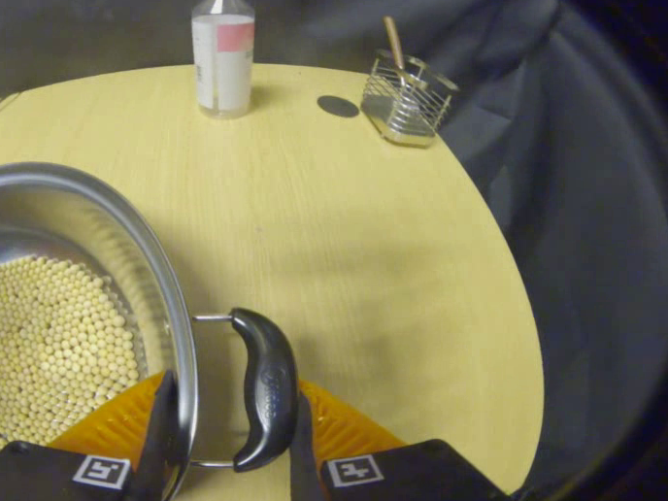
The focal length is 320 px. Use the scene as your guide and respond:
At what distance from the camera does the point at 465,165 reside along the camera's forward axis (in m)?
0.703

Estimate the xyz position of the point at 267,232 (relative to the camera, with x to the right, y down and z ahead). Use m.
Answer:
(-0.052, -0.016, 0.242)

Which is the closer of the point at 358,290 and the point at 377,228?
the point at 358,290

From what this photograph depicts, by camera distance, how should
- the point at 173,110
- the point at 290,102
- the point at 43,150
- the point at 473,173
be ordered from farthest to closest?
1. the point at 473,173
2. the point at 290,102
3. the point at 173,110
4. the point at 43,150

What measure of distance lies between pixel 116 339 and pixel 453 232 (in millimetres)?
321

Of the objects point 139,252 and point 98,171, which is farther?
point 98,171

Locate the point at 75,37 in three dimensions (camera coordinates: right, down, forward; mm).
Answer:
(-321, -367, 227)

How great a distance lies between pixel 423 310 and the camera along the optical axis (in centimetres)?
25.3

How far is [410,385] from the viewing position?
0.704 ft

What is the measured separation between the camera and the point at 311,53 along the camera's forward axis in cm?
41.9

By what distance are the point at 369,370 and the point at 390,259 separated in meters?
0.106

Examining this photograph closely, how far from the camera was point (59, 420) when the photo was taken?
0.347 ft

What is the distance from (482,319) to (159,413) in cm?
27.7

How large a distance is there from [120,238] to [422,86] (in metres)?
0.336

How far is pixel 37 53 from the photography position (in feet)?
0.687

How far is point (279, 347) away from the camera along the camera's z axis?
0.402 feet

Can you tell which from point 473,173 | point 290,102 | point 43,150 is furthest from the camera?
point 473,173

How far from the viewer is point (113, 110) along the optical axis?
0.270 metres

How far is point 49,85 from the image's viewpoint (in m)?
0.268

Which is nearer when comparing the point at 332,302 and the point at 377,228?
the point at 332,302

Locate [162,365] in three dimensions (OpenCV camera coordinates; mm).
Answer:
(-85, 70, 135)

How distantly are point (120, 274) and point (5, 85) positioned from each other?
1.654ft

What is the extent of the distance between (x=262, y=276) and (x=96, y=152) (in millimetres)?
224
